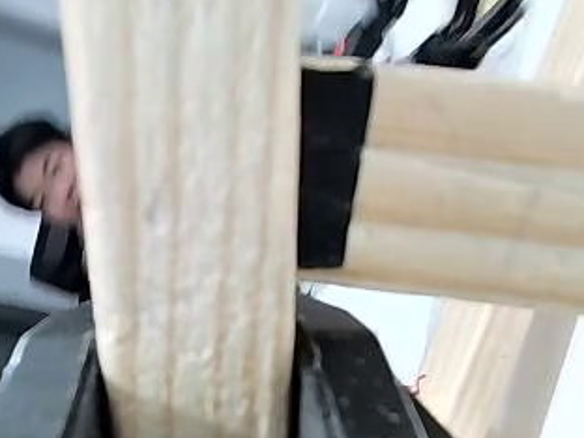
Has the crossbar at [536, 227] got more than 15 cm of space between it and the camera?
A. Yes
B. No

B

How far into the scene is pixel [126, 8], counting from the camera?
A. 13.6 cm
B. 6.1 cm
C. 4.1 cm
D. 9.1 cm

B

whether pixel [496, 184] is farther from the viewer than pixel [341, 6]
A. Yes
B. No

B

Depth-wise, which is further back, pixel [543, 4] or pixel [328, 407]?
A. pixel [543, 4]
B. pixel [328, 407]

A

